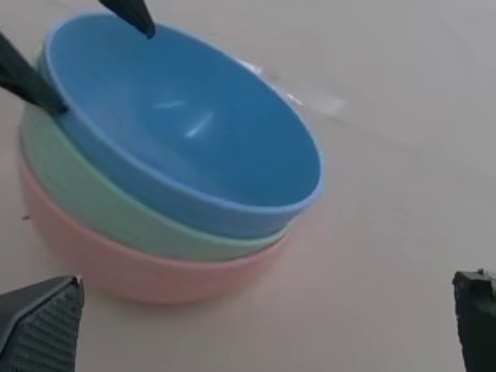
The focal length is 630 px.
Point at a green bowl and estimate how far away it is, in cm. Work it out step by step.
Position in the image: (83, 191)
Edge pixels: (24, 148), (240, 255)
Size in the image = √((240 - 24)² + (255 - 148)²) = 241 px
True size ≈ 9.8 cm
Depth = focal length · true size / size in the image = 630 · 9.8 / 241 = 25.6 cm
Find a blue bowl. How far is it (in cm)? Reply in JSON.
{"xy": [167, 115], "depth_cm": 33.1}
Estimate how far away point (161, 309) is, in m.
0.29
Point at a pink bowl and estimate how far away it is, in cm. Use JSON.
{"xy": [129, 274], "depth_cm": 25.9}
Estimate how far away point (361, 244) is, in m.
0.35
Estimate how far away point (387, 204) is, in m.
0.38
